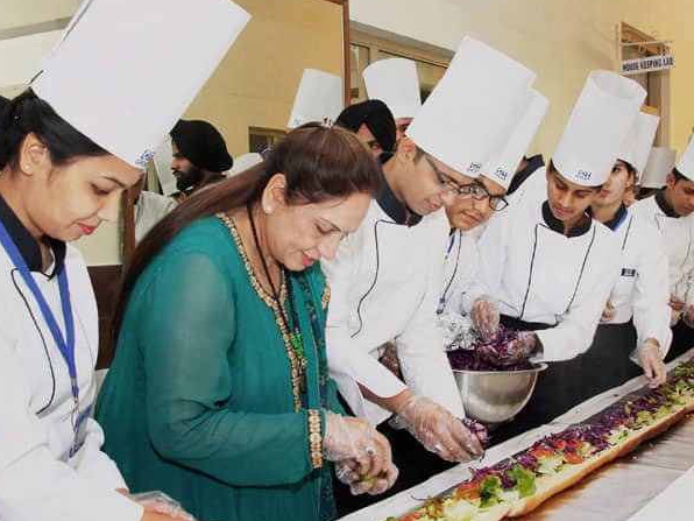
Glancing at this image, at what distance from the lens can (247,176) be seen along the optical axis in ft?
5.41

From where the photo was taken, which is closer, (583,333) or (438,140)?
(438,140)

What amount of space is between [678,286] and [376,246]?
2.62m

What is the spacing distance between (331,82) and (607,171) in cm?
121

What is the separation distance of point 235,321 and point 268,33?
200cm

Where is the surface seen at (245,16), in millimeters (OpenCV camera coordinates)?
(-163, -392, 1467)

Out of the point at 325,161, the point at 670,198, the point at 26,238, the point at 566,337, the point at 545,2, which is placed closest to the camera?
the point at 26,238

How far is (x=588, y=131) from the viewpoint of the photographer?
117 inches

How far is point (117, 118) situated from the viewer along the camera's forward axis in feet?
4.12

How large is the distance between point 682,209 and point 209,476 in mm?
3283

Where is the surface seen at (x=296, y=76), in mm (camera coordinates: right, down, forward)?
(-192, -704, 3473)

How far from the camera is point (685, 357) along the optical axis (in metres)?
3.56

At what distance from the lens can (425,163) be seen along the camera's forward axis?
2.22m

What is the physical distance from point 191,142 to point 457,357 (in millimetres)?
1159

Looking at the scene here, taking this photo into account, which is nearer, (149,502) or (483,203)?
(149,502)

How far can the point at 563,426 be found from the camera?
7.96 feet

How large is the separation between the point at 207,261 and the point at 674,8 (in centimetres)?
786

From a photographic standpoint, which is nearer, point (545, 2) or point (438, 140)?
point (438, 140)

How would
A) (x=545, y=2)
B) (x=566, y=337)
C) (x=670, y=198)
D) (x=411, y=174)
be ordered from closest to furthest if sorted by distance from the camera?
1. (x=411, y=174)
2. (x=566, y=337)
3. (x=670, y=198)
4. (x=545, y=2)

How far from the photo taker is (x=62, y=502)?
1.14 m

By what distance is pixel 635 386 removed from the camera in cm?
292

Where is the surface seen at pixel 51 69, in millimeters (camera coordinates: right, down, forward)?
(-403, -261, 1258)

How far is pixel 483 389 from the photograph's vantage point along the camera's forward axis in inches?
88.8
